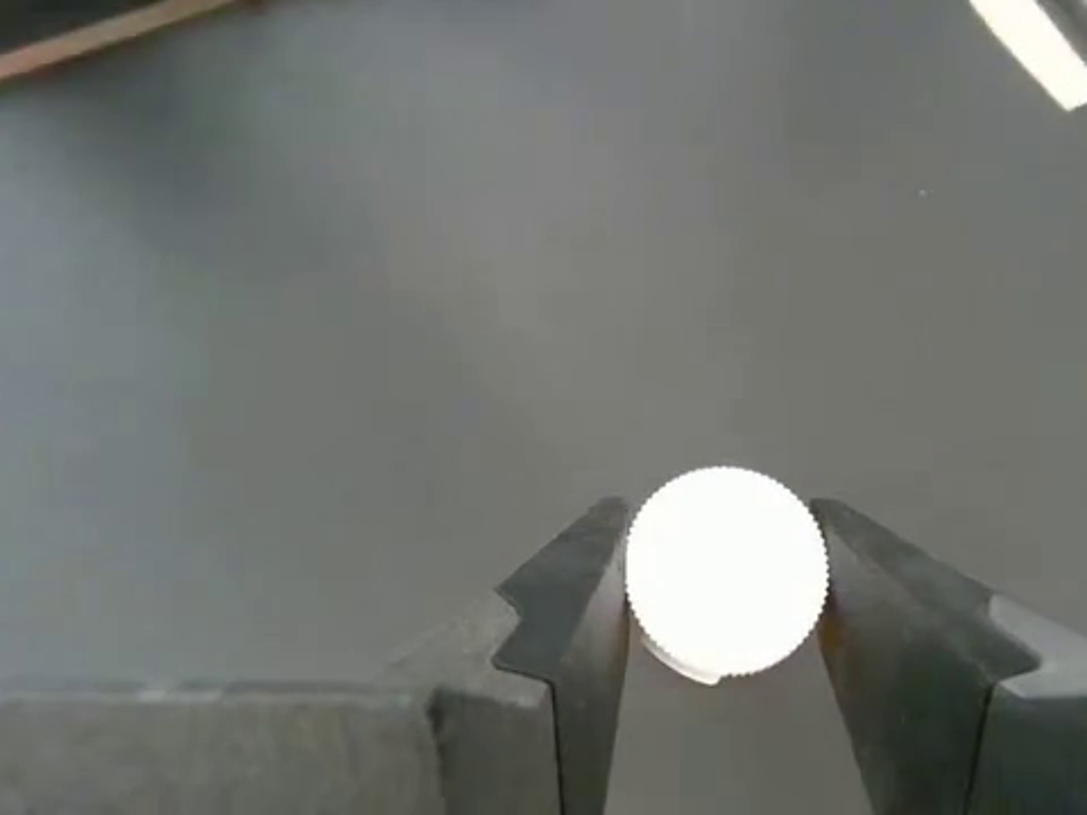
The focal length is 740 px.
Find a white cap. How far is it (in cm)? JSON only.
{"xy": [725, 564], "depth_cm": 8.9}
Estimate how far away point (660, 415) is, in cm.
20.8
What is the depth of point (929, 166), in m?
0.228
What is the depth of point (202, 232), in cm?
24.7
